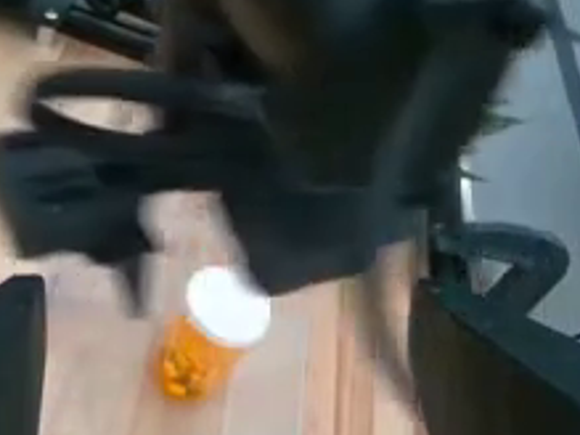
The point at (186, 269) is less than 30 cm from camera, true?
Nope
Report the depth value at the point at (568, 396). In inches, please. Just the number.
3.1
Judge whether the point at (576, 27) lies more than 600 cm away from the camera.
Nope
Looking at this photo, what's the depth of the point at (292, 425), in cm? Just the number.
49.1
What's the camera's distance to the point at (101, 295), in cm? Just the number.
49.2
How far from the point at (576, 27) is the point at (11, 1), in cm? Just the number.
263.6
